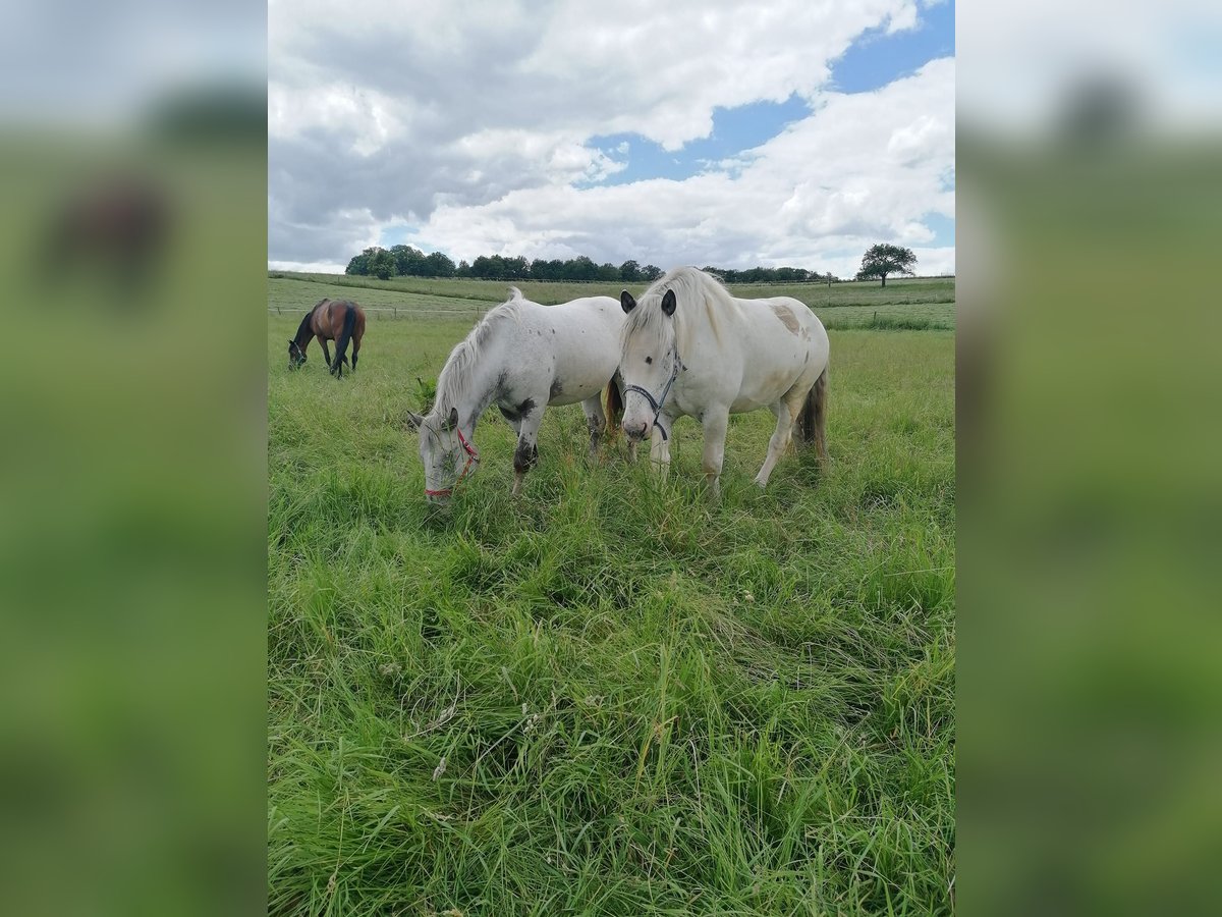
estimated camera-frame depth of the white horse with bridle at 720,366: 4.3 m.
